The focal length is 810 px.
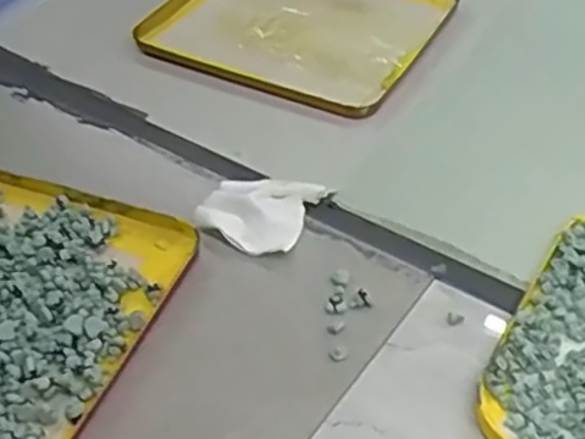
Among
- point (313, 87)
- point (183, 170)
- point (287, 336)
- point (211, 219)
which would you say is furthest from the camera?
point (313, 87)

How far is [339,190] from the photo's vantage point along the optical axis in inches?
23.67

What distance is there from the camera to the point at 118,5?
3.085ft

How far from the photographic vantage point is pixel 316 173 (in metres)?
0.630

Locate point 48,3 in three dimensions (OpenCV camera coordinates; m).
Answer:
(-0.266, -0.235, 0.867)

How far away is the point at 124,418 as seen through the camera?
1.516 feet

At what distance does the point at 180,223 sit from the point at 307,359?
5.75 inches

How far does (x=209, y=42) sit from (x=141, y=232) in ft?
0.873

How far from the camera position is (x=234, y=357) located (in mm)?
492

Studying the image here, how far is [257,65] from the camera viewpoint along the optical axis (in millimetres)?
734

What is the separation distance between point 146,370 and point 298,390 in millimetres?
93

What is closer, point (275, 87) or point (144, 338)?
point (144, 338)

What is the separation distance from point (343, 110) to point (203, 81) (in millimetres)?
146

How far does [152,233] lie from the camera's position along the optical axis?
1.876ft

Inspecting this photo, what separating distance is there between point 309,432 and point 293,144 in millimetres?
281

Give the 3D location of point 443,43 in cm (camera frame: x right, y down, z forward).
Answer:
(13.5, -15.8, 72.9)

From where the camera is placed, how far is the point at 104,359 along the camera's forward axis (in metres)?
0.486

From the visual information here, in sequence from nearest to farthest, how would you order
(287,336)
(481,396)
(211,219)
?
(481,396)
(287,336)
(211,219)

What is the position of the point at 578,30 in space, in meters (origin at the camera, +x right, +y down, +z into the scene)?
(0.272, -0.180, 0.778)

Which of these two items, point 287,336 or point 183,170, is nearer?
point 287,336

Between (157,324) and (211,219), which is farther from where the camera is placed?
(211,219)

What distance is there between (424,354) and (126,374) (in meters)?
0.179

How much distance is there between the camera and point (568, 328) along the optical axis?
490 millimetres
